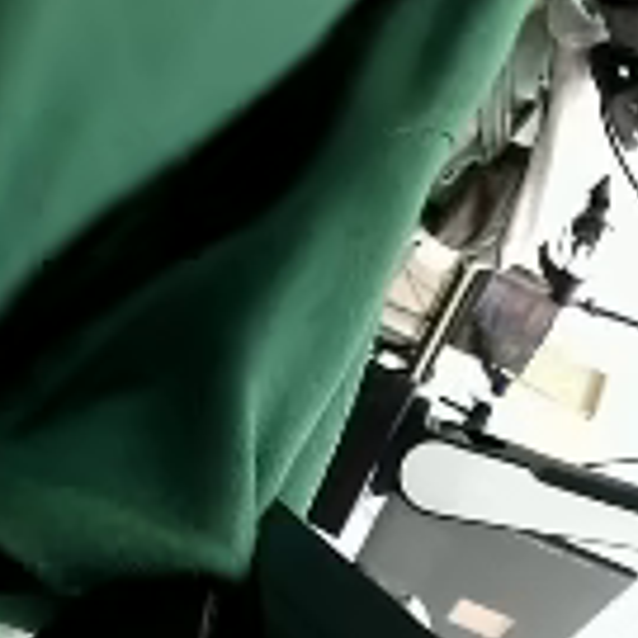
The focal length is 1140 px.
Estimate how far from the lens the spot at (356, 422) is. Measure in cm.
83.3 centimetres
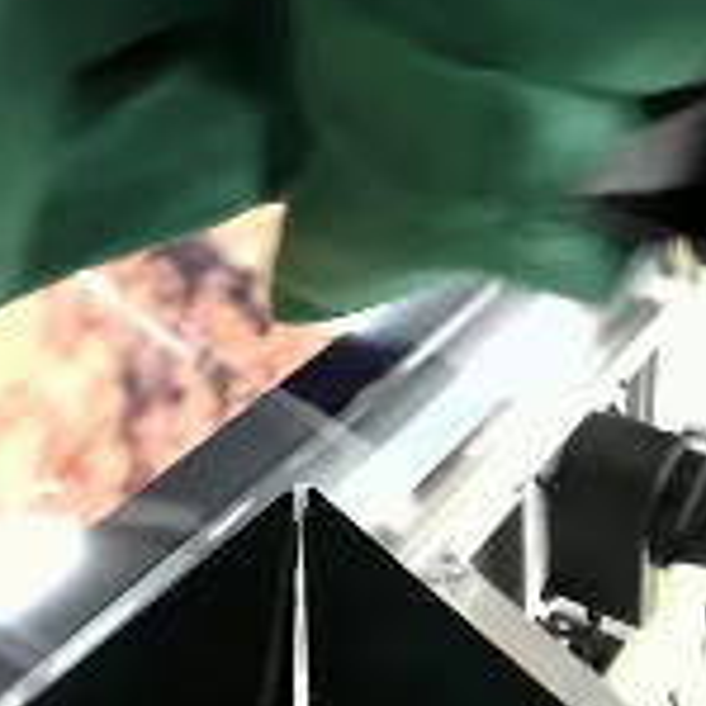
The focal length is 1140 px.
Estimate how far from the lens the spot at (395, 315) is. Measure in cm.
60.8 centimetres
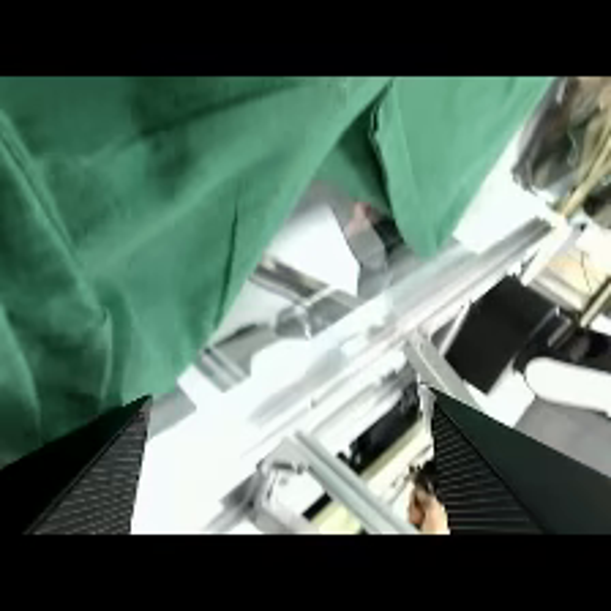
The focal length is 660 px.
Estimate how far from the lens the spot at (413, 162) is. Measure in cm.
38.3 centimetres
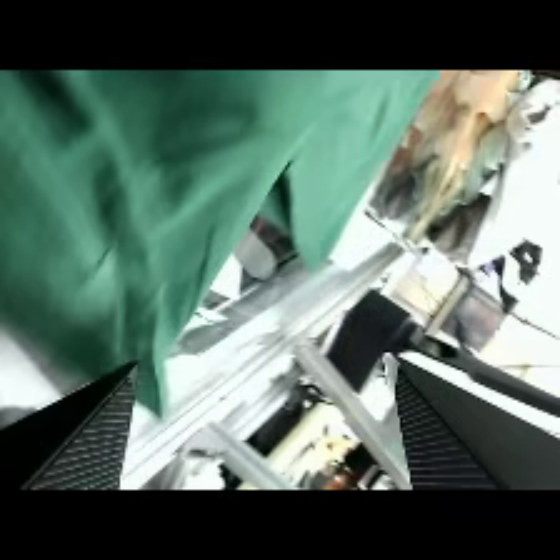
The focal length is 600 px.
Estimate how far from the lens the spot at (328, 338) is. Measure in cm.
81.4 centimetres
